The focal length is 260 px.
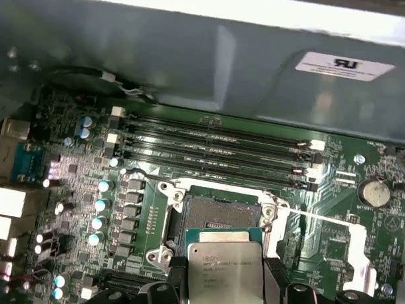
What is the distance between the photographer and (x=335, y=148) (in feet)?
0.667

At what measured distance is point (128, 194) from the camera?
200 mm

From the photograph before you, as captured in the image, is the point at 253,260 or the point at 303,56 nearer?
the point at 303,56

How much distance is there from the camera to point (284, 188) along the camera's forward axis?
202 millimetres

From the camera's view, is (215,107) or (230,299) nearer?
(230,299)

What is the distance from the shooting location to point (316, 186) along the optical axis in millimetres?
185

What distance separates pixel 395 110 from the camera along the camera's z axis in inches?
5.21

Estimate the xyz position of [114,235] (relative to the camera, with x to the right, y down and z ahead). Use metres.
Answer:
(-0.069, 0.065, 0.205)

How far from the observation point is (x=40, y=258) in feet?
0.658

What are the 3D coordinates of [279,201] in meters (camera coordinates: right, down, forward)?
(0.059, 0.038, 0.202)

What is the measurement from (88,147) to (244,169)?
0.408 feet

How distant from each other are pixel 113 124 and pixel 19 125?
0.215ft

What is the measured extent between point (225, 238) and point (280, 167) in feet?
0.249

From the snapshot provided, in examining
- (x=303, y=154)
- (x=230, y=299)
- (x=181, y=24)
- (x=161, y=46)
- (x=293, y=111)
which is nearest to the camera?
(x=181, y=24)

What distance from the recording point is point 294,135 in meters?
0.203

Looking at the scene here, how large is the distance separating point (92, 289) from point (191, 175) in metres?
0.109

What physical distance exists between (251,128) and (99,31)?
0.130 meters

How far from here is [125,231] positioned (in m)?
0.203

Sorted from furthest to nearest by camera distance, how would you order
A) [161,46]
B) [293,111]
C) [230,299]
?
[293,111]
[230,299]
[161,46]

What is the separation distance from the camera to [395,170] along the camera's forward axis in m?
0.201

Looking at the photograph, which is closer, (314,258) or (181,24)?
(181,24)

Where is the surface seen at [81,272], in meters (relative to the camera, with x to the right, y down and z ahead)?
(-0.096, 0.096, 0.205)

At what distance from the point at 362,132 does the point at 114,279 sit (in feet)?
0.712
